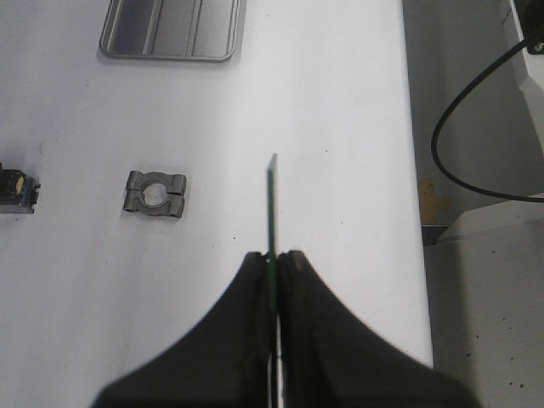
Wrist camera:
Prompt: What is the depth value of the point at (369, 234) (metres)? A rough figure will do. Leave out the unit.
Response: 0.37

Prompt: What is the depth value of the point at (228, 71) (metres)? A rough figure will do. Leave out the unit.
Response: 0.44

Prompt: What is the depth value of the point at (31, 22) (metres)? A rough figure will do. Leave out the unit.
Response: 0.47

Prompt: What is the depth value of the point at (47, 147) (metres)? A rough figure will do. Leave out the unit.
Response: 0.41

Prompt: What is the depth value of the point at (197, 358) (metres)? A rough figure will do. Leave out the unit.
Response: 0.07

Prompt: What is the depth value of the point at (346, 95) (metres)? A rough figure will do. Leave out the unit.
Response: 0.42

